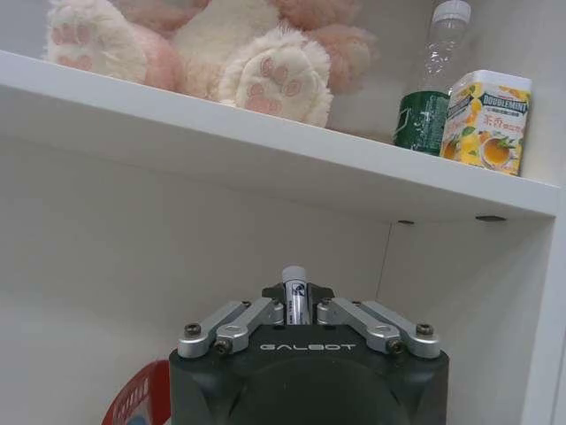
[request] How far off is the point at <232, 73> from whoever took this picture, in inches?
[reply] About 8.4 in from the camera.
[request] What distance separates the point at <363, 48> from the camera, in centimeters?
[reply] I'd estimate 30.3 cm.
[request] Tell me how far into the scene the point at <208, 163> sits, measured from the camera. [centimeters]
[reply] The camera is 28.2 cm from the point at <208, 163>.
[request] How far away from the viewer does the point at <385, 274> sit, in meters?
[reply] The camera is 0.424 m from the point at <385, 274>.
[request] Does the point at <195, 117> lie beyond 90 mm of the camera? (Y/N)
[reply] Y
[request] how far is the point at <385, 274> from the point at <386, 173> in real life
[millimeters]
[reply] Roughly 259 mm in a straight line.
